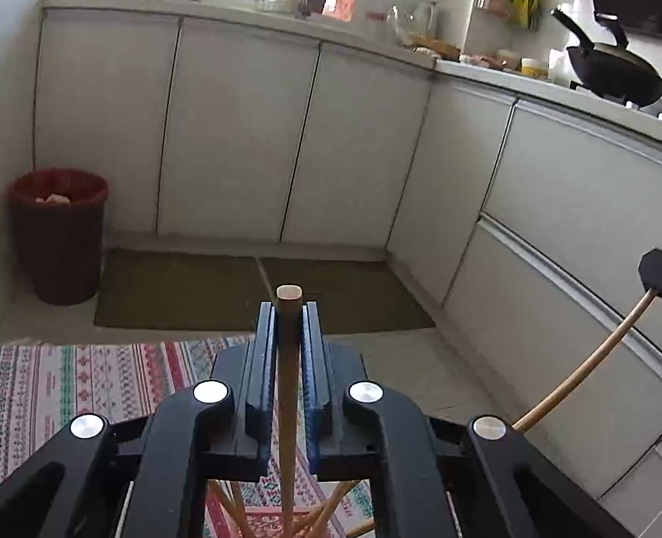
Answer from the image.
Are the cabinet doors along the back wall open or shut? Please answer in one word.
Shut
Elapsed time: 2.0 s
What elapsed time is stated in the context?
2.0 s
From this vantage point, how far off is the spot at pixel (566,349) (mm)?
About 771mm
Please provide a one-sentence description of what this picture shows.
A black two-jawed gripper holds an upright wooden stick in a kitchen with pale cabinets, a patterned rug and a waste bin on the floor.
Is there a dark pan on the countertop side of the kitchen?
Yes, there is a dark pan.
